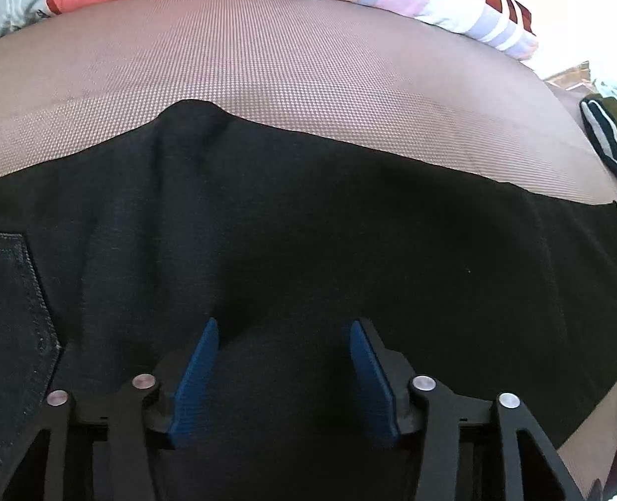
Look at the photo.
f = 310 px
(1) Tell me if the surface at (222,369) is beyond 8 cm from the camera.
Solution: Yes
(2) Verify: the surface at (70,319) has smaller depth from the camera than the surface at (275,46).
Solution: Yes
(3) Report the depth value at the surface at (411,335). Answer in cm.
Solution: 13.8 cm
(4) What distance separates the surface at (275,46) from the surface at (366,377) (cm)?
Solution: 27.0 cm
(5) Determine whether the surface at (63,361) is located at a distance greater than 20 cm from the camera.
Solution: No
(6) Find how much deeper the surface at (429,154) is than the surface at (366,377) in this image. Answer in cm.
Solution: 11.4 cm
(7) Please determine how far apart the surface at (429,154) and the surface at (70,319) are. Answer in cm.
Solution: 24.4 cm
